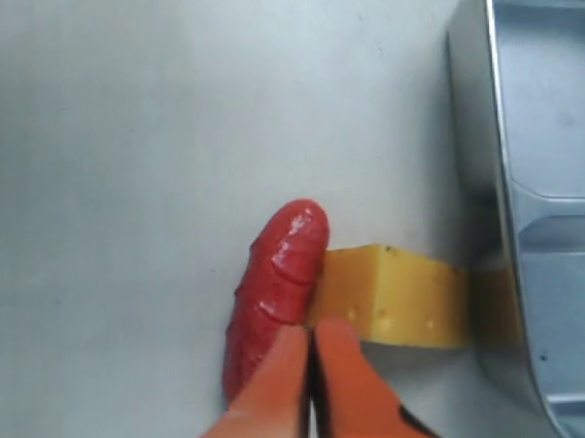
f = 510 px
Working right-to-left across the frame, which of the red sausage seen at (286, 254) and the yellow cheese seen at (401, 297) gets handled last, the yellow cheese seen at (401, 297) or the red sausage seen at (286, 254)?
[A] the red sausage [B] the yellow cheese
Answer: A
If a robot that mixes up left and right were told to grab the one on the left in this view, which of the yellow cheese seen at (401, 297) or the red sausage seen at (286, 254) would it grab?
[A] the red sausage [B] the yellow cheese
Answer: B
